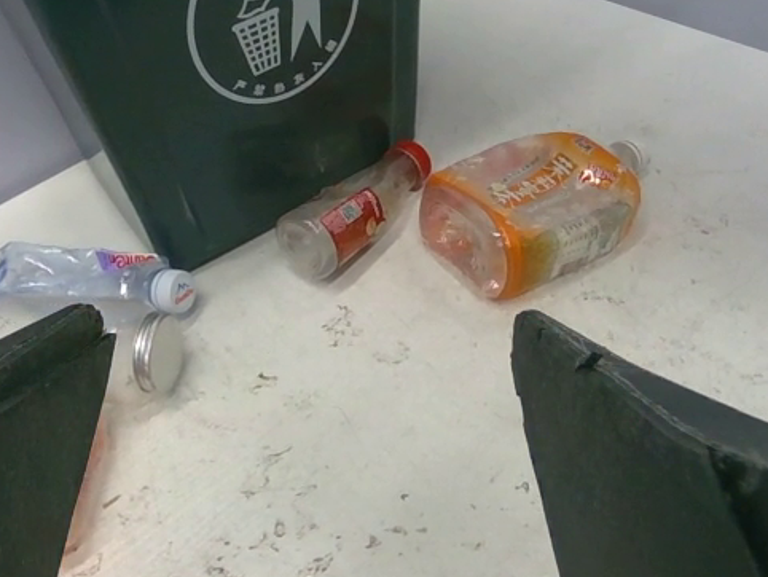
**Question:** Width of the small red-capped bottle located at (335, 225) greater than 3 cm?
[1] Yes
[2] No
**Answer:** 1

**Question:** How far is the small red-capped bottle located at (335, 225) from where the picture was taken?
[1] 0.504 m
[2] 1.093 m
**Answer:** 1

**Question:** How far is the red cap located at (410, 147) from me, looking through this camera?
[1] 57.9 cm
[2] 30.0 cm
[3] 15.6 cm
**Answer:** 1

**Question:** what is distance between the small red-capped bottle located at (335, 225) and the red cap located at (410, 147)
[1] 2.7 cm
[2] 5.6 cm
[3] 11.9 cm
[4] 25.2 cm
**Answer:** 3

